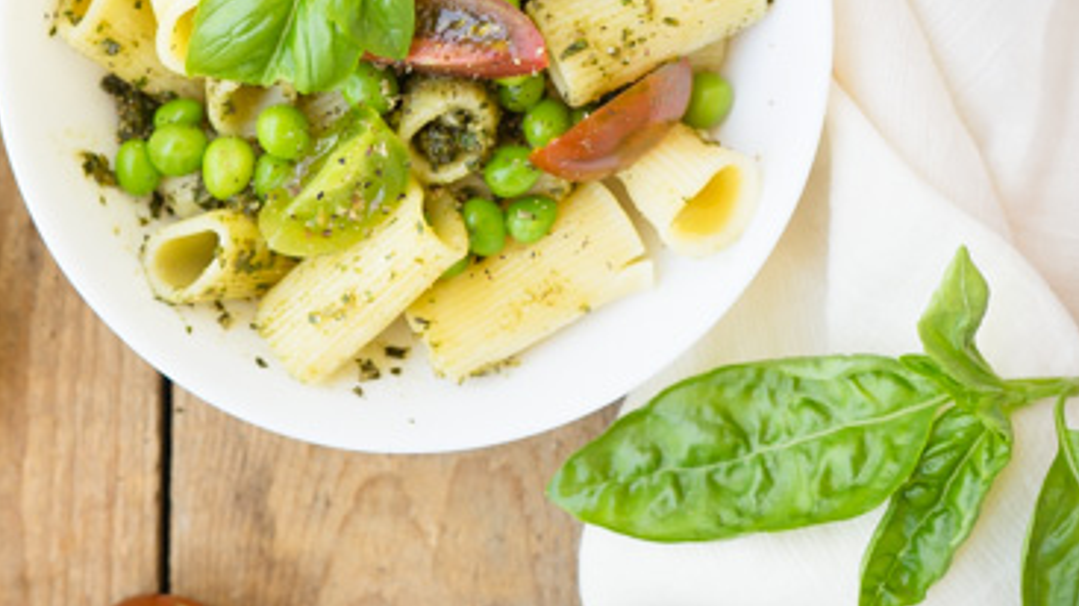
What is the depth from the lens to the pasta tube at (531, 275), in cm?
55.2
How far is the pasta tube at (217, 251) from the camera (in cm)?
55.4
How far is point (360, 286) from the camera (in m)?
0.54
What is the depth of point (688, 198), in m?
0.55
